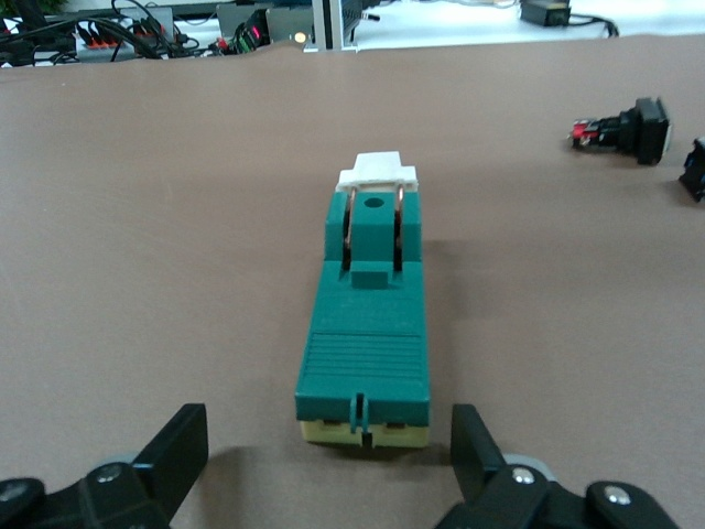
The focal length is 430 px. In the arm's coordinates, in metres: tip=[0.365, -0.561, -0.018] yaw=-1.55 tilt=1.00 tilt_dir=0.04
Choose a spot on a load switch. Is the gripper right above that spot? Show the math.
Load switch: at (370, 320)
Spot straight below the gripper: (329, 430)
Offset right in the image ≈ 0.017 m
Offset up in the image ≈ 0.022 m
Image right, in the arm's axes = (cos(yaw), sin(yaw)) = (cos(-1.55), sin(-1.55)) = (0.021, -1.000)
Image up, in the arm's axes = (-sin(yaw), cos(yaw)) = (1.000, 0.021)
Move = offset right × image right + offset up × image up = 0.017 × (0.021, -1.000) + 0.022 × (1.000, 0.021) = (0.022, -0.017) m
Target = tip + move = (0.365, -0.561) + (0.022, -0.017) = (0.387, -0.578) m
Length of the move = √(0.022² + (-0.017)²) = 0.028 m
Lined up (within 0.02 m)? 0.028 ≥ 0.02, so no
